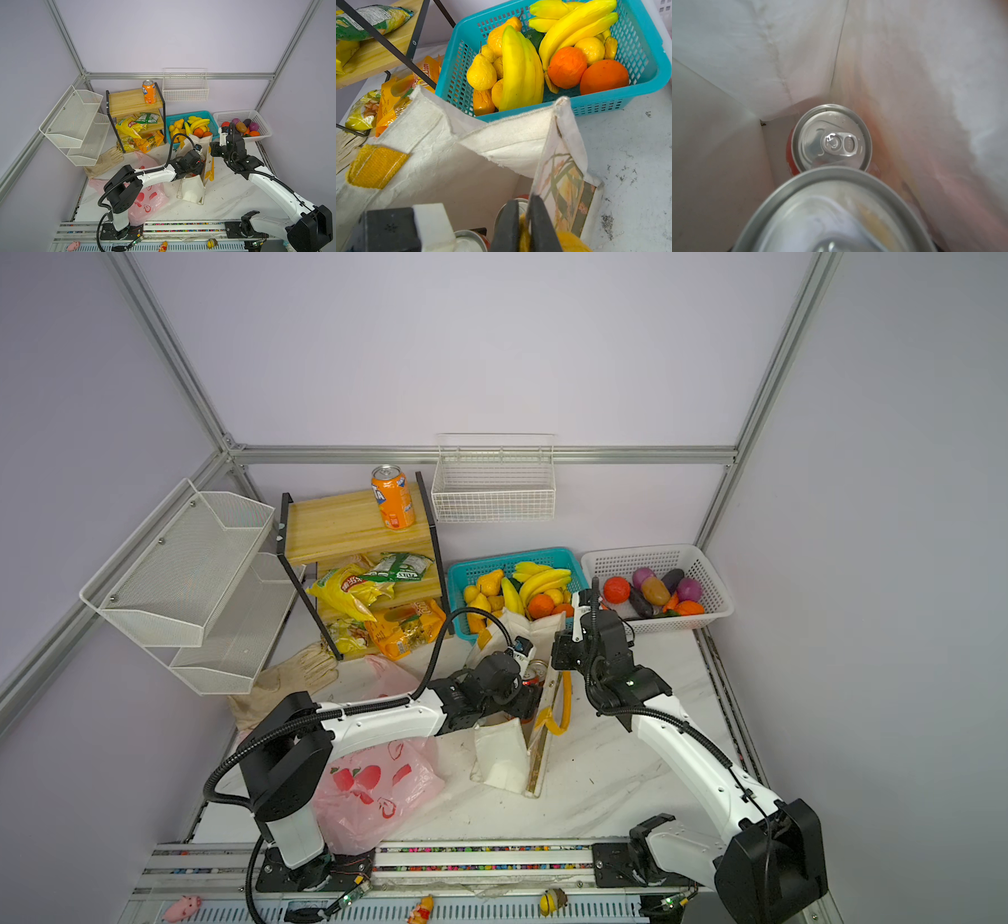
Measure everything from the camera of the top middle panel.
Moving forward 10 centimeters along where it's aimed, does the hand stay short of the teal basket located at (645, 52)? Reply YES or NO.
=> YES
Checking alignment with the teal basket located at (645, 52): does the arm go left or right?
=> right
